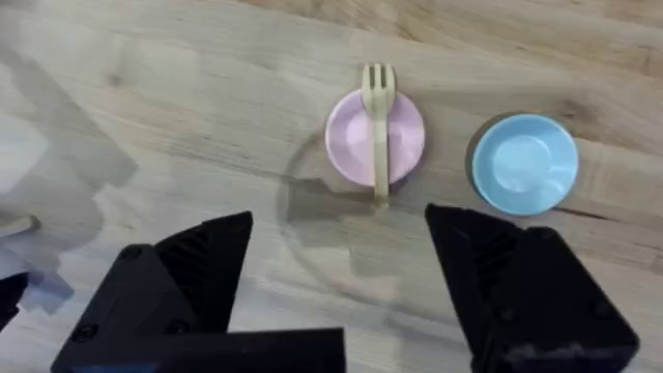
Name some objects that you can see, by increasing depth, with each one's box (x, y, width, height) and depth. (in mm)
- wooden fork: [362, 63, 34, 142]; 295 mm
- blue bowl: [471, 114, 107, 102]; 299 mm
- pink plate: [325, 90, 100, 97]; 310 mm

